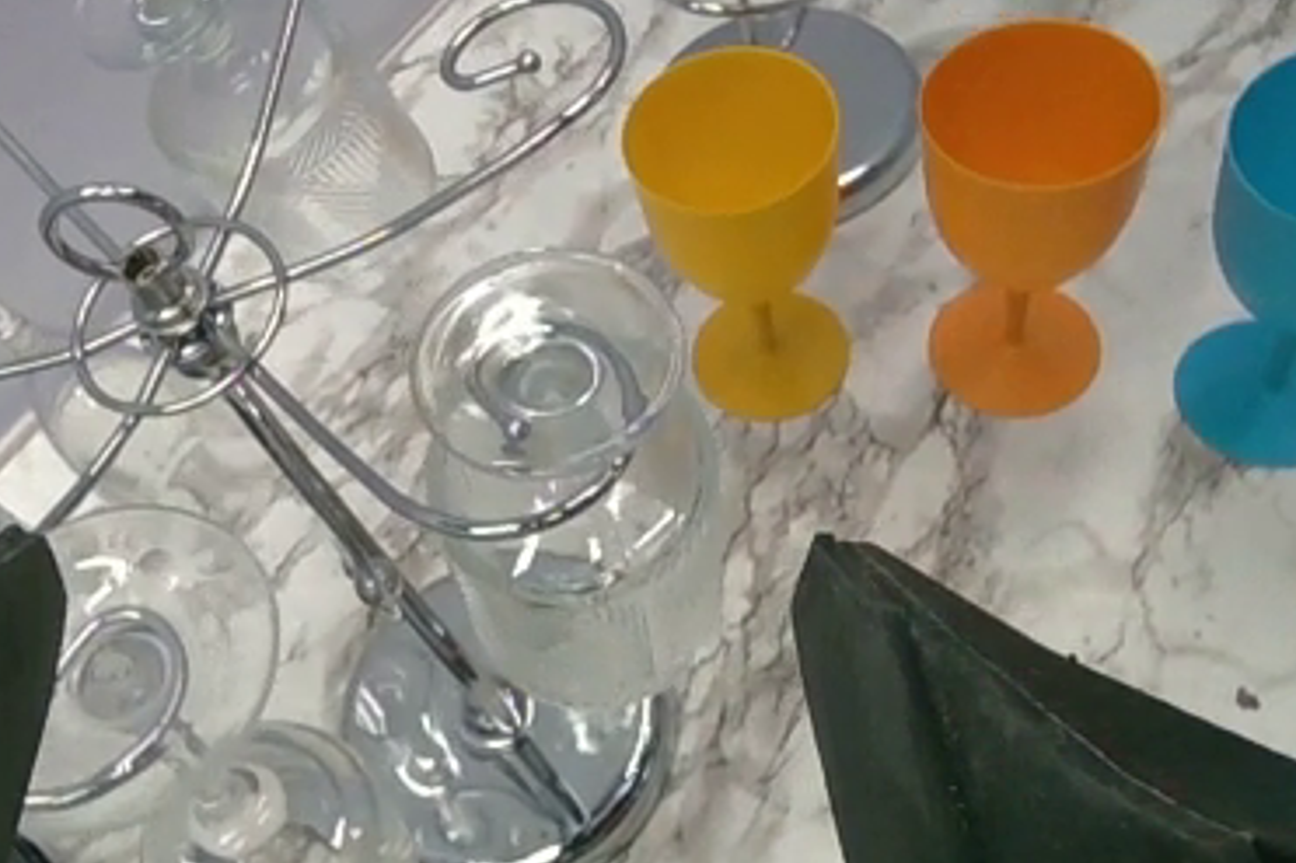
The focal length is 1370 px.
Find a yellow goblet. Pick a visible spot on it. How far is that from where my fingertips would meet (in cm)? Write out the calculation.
Where the fingertips would meet: at (424, 572), depth ≈ 14.9 cm
Yellow goblet: at (735, 134), depth ≈ 56.2 cm
Forward = object depth − fingertip depth = 56.2 − 14.9 = 41.3 cm
Right of the fingertips ≈ 10.9 cm
Down from the fingertips ≈ -12.7 cm
Total distance = √(forward² + right² + down²) = √(41.3² + 10.9² + (-12.7)²) = 44.6 cm
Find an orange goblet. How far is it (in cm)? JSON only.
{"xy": [1039, 117], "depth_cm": 53.9}
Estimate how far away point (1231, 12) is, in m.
0.701
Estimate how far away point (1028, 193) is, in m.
0.480
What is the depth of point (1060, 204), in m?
0.483
